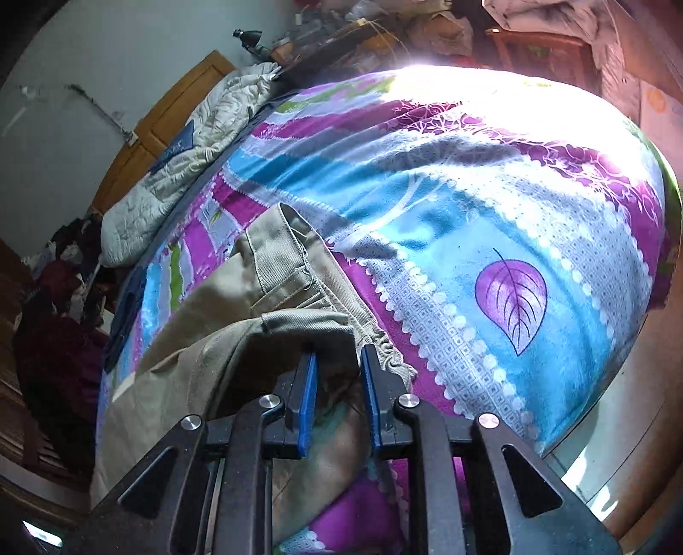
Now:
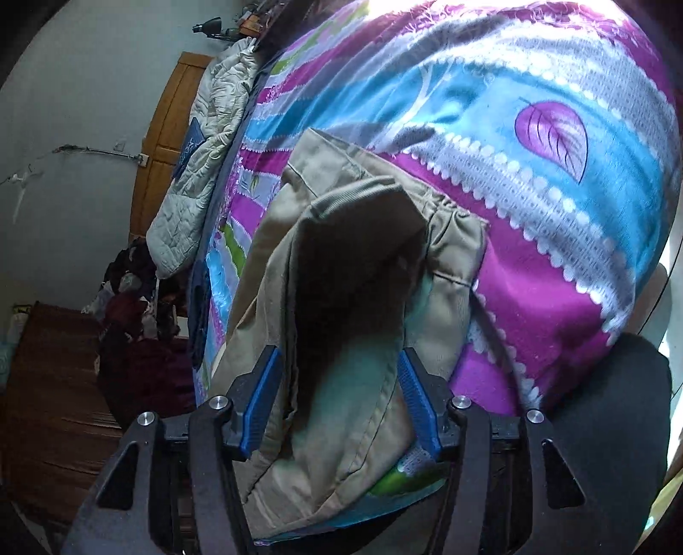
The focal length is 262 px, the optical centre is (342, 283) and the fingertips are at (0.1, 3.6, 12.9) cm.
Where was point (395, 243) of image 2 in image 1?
[325, 374]
